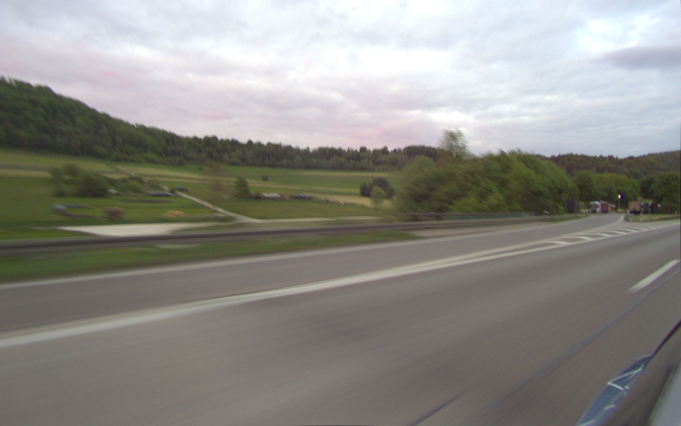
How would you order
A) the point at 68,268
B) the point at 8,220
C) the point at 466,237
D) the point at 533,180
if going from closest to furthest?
1. the point at 68,268
2. the point at 466,237
3. the point at 533,180
4. the point at 8,220

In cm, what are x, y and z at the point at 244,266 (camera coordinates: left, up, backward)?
(229, -139, -880)

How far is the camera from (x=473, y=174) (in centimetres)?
4931

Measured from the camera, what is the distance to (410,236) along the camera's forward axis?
56.9 ft

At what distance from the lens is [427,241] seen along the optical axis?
1575 cm

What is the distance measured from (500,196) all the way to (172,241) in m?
42.0

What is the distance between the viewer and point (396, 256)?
1081 centimetres

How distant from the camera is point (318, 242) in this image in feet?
44.3

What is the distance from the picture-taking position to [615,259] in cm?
1052

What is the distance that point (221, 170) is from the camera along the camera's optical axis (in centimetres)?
7309

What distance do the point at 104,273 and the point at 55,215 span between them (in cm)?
7923

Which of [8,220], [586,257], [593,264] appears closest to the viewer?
[593,264]

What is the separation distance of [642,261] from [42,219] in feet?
258

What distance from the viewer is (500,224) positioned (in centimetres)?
2905

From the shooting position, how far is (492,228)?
80.0 feet

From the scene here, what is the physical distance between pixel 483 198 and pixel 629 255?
35.0 metres

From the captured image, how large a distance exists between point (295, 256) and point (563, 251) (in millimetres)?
9642

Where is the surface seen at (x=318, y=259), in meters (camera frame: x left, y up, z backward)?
(0.51, -1.40, -10.07)

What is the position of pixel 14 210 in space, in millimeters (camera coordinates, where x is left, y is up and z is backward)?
(61504, -323, -67404)

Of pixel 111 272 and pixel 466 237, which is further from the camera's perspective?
pixel 466 237

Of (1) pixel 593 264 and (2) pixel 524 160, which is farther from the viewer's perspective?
(2) pixel 524 160

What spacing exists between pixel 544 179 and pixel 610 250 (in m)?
39.8

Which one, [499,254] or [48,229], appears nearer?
[499,254]
